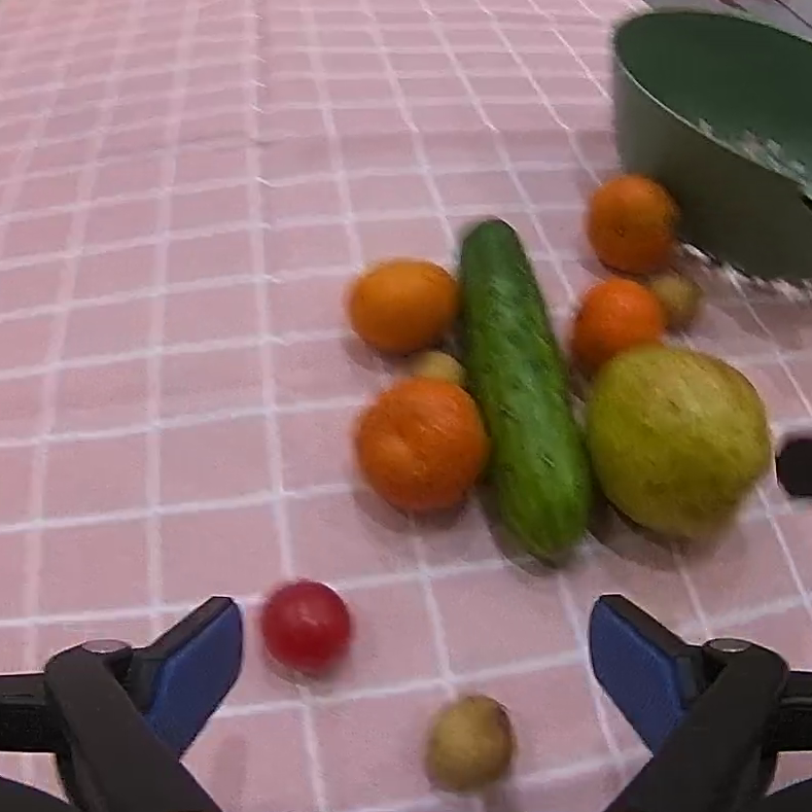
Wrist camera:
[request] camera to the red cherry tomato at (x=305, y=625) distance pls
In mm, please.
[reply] 223
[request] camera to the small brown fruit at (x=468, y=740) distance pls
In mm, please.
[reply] 202
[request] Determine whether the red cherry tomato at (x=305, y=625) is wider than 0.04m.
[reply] No.
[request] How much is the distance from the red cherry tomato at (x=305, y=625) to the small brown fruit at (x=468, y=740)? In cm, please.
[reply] 6.0
